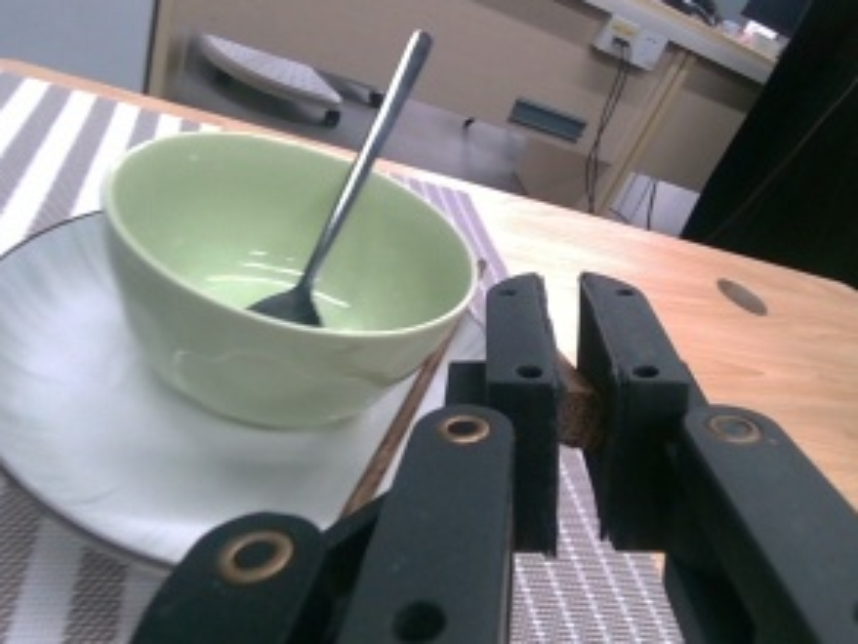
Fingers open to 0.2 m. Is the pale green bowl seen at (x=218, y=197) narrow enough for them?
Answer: yes
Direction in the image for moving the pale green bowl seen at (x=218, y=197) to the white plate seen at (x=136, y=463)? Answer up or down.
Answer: down
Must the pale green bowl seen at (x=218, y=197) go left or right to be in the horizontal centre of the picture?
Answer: right
